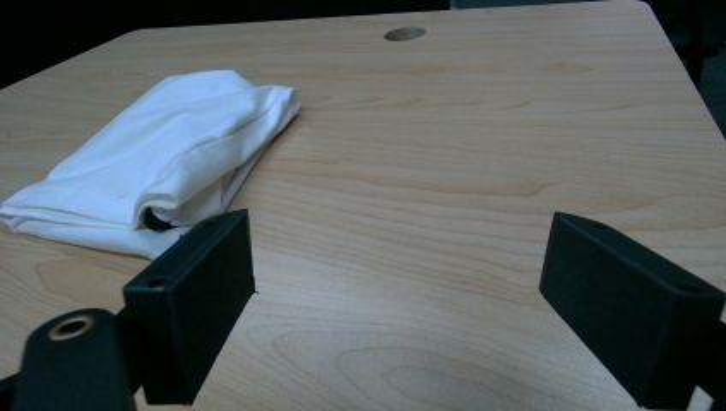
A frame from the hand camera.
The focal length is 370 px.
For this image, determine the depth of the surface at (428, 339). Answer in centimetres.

15.2

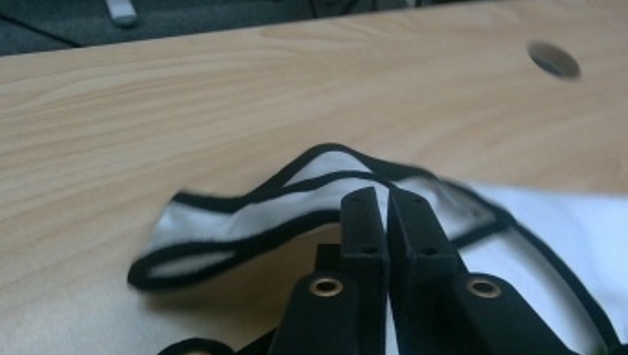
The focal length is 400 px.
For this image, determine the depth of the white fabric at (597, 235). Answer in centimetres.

21.9

